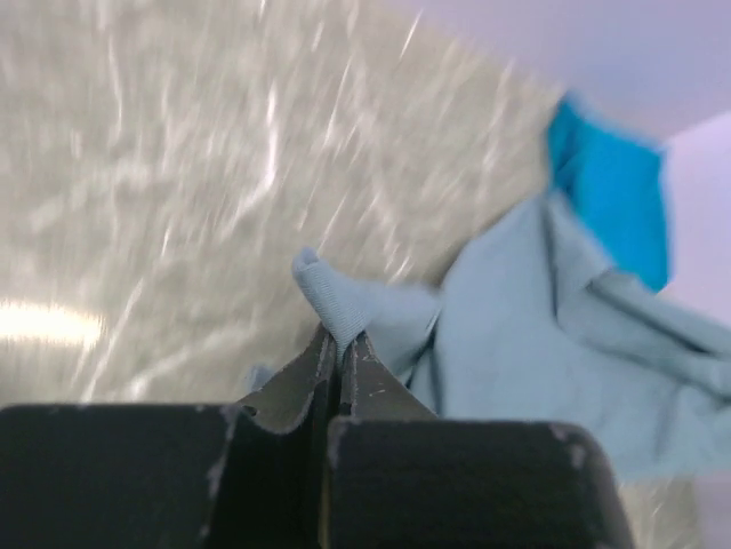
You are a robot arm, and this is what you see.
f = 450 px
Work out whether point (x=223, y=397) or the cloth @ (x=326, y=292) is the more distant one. Point (x=223, y=397)
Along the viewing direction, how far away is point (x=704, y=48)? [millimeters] Roughly 565 mm
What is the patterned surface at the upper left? A grey marbled surface
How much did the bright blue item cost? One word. Unknown
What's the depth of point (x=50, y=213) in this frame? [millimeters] Roughly 307 mm
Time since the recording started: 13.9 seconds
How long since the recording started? 13.9 seconds
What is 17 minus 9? 8
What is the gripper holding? Grey-blue fabric
